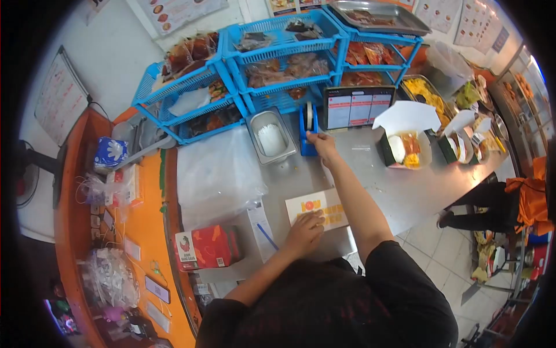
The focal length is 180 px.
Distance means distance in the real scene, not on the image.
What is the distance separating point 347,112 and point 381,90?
138 mm

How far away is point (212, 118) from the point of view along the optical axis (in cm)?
61.4

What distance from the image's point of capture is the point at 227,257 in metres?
0.403

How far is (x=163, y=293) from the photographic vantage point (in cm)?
47.8

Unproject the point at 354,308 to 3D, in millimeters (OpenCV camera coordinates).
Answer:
(97, 183, 193)

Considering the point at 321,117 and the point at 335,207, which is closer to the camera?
the point at 335,207

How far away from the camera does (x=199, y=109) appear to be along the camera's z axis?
1.620ft

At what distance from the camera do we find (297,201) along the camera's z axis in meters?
0.481

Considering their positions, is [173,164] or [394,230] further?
[173,164]

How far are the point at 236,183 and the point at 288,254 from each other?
27.9 centimetres

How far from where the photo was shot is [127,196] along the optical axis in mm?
525

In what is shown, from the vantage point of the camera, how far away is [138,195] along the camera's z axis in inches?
21.85

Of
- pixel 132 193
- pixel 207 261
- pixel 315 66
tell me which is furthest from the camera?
pixel 132 193

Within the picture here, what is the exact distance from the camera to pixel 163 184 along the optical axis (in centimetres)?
61.1

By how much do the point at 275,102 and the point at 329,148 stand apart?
31.7cm

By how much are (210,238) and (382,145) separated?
61.1cm

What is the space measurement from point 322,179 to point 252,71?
41.5 cm

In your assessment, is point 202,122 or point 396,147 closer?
point 396,147

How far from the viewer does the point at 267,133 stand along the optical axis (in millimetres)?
573

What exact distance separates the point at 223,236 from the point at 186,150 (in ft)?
1.214

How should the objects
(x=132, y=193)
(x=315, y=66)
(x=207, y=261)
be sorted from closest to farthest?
(x=207, y=261) → (x=315, y=66) → (x=132, y=193)

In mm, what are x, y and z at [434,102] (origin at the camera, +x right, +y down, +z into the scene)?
(661, -355, 534)

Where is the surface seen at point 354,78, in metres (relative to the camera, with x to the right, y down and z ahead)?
(0.265, -0.405, 0.582)
